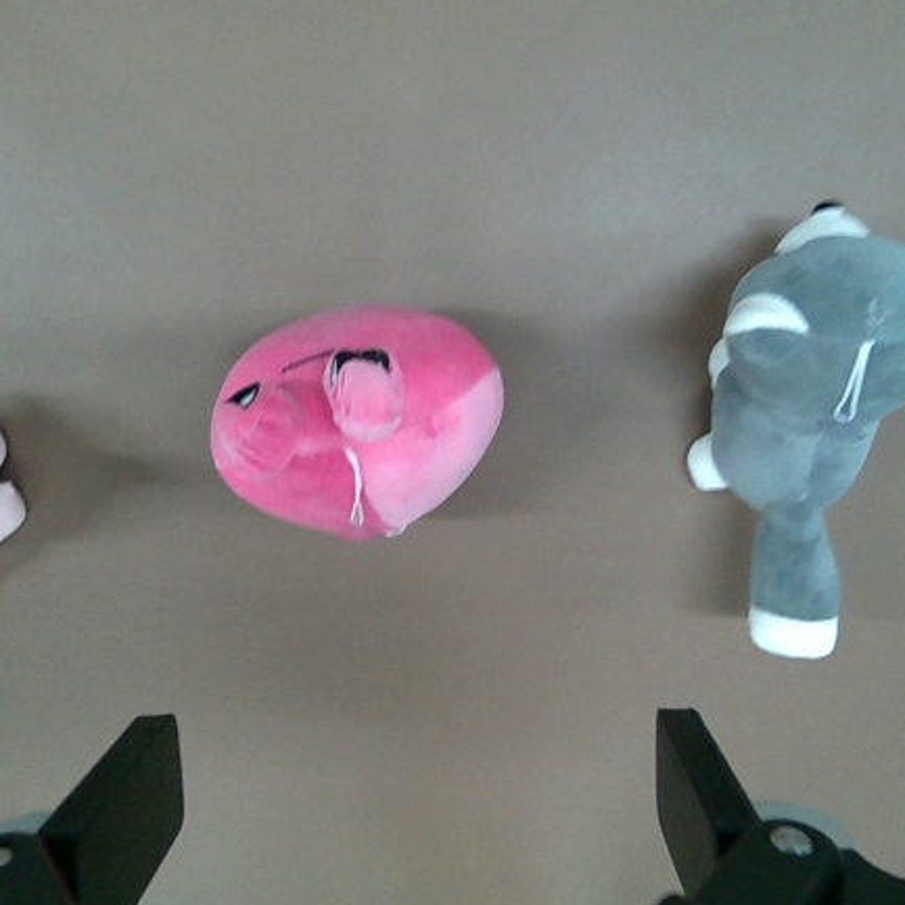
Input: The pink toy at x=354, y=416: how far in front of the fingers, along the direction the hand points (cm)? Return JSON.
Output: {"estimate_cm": 24.9}
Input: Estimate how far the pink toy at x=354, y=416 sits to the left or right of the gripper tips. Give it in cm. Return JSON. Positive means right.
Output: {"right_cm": -4.6}
